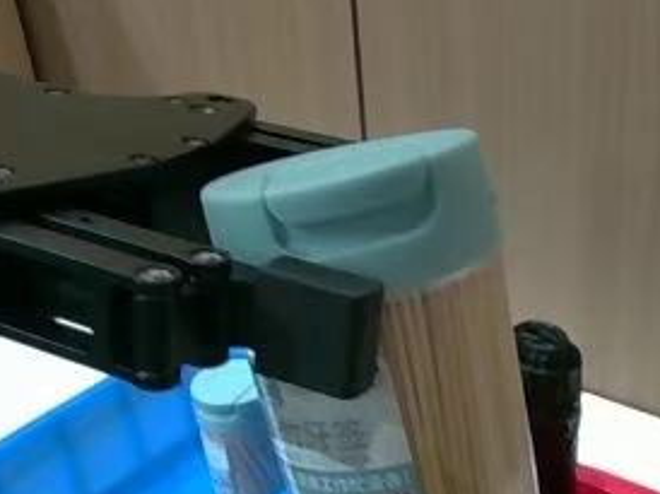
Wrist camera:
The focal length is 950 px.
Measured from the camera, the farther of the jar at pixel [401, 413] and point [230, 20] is point [230, 20].
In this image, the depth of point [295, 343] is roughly 15 centimetres.
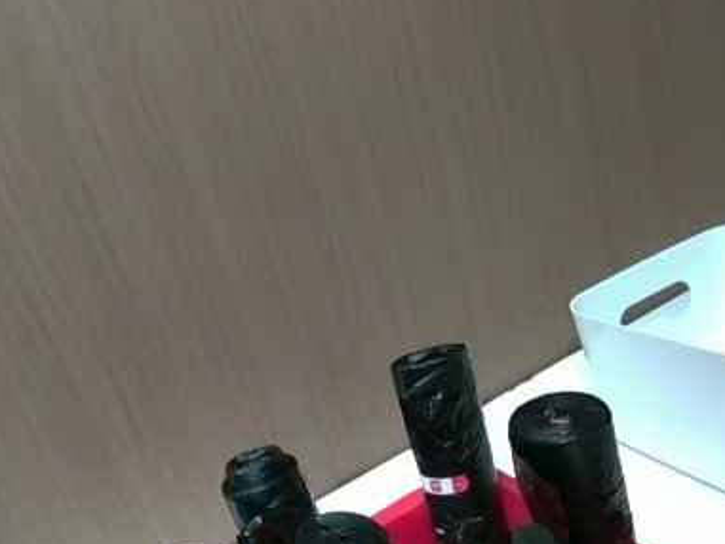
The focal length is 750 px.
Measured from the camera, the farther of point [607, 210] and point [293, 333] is point [607, 210].
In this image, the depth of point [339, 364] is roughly 63 centimetres.
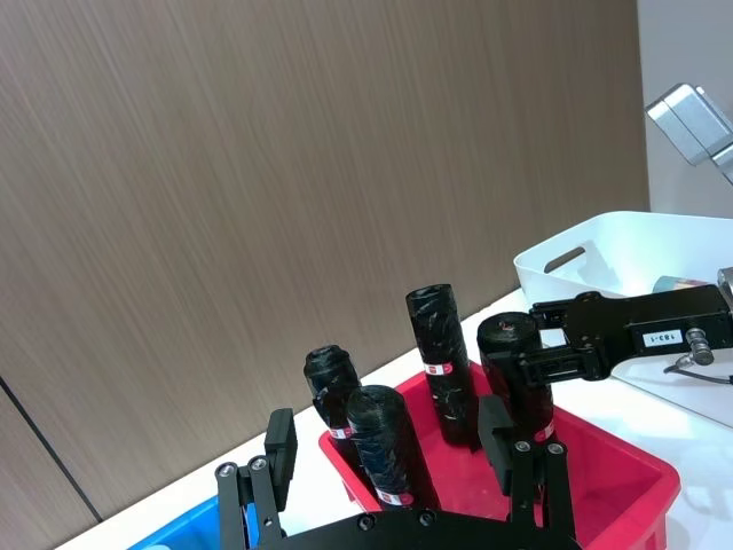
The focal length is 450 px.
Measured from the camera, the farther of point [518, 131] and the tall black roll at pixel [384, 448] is point [518, 131].
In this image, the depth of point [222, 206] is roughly 52 centimetres.
